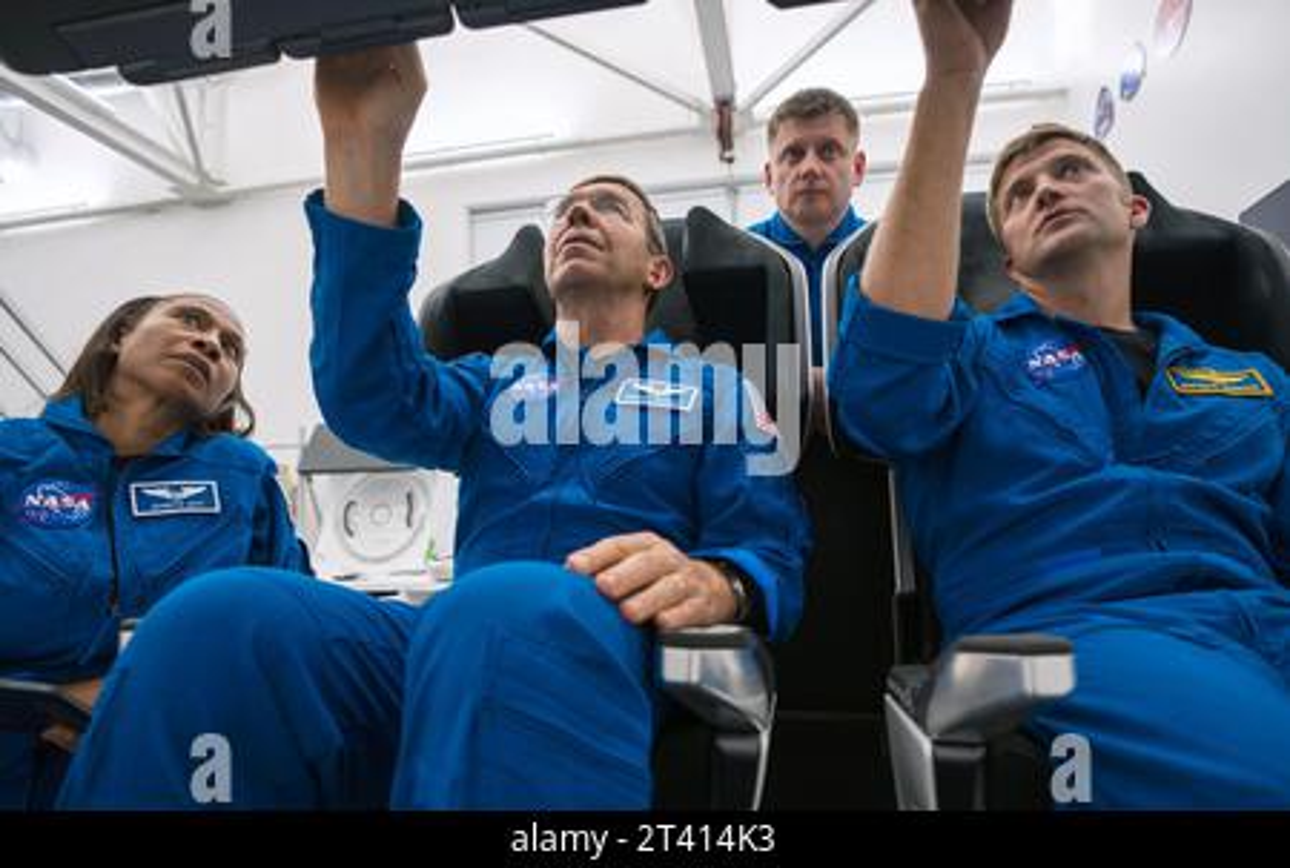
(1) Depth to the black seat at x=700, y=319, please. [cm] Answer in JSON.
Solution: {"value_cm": 142.1}
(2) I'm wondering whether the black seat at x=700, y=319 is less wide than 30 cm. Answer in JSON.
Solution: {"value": false}
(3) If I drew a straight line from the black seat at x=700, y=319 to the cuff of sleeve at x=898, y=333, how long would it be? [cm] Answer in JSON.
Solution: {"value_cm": 49.0}
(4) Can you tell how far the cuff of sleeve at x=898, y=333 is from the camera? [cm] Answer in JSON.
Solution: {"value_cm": 96.6}
